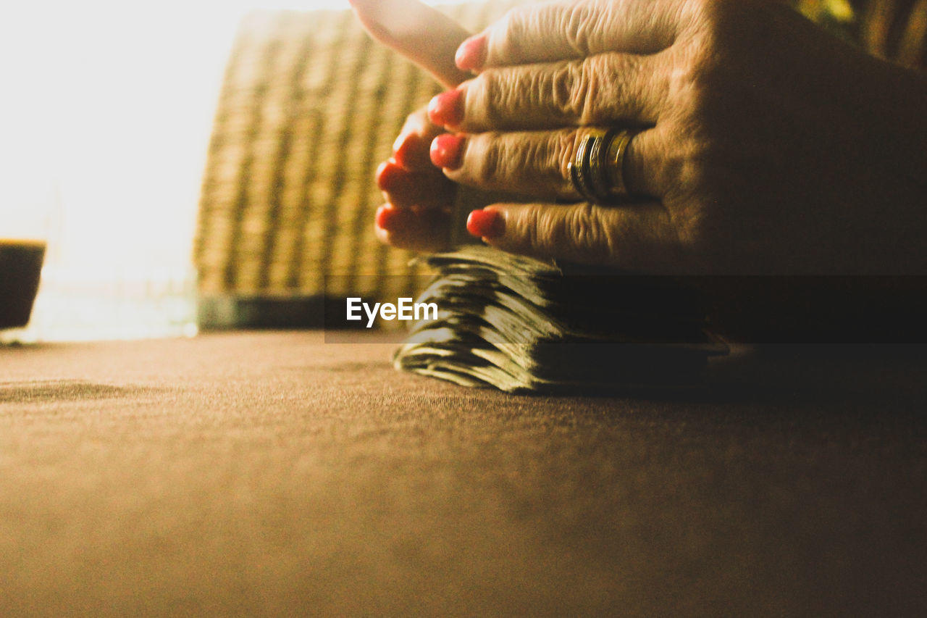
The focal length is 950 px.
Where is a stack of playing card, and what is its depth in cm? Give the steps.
Position in the image: (555, 327)
Edge pixels: (413, 324), (725, 346)
Apparent span = √((725 - 413)² + (346 - 324)²) = 313 px
Actual span ≈ 8.6 cm
Distance from the camera = focal length · actual span / apparent span = 950 · 8.6 / 313 = 26.1 cm
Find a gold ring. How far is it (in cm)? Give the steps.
Position in the image: (601, 165)
Edge pixels: (594, 202), (607, 129)
Apparent span = √((607 - 594)² + (202 - 129)²) = 74 px
Actual span ≈ 2.0 cm
Distance from the camera = focal length · actual span / apparent span = 950 · 2.0 / 74 = 25.7 cm
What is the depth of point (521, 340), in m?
0.255
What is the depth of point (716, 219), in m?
0.242
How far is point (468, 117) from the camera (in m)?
0.288
